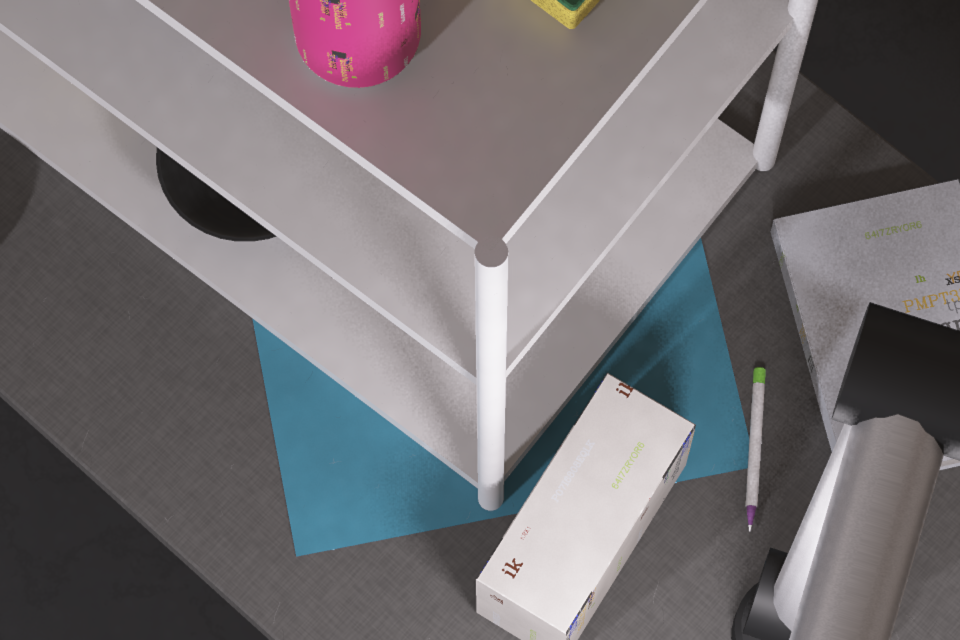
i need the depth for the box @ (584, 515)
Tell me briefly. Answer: The camera is 5.8ft from the box @ (584, 515).
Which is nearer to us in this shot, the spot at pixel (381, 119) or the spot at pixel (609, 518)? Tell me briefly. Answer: That would be the spot at pixel (381, 119).
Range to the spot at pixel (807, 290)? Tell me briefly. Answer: I'd say 6.2ft.
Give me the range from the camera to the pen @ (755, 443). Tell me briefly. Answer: It's roughly 6.1ft from the lens.
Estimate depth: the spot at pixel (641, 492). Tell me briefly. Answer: It's 5.8ft away.
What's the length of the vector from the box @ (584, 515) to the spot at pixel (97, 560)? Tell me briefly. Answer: Around 2.9ft, point to point.
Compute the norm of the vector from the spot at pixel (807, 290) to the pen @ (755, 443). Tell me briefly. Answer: roughly 0.4ft
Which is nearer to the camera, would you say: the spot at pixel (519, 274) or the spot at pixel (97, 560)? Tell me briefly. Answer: Closer: the spot at pixel (519, 274)
